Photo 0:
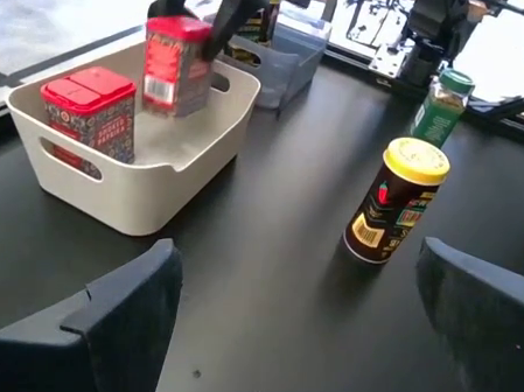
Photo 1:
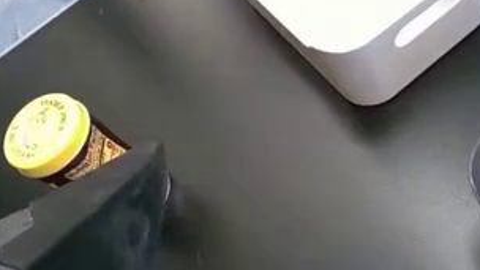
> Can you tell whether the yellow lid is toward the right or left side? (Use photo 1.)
left
